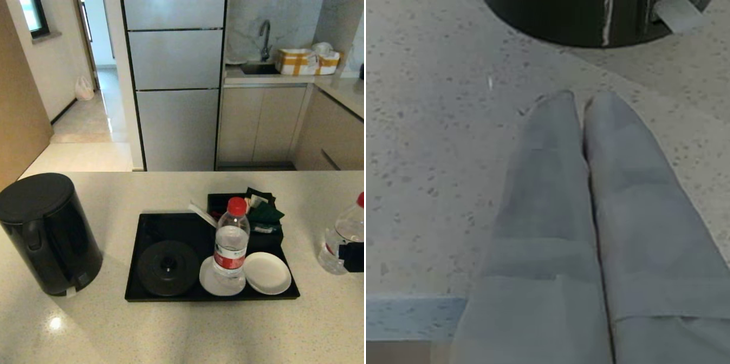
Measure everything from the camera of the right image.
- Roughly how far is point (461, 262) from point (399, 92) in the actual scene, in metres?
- 0.108m.
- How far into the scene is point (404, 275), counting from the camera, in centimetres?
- 32.2cm.
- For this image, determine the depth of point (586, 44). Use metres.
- 0.402m.
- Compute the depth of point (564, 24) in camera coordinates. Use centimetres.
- 39.5cm.
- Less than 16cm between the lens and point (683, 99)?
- No.
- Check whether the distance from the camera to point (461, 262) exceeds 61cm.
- No.
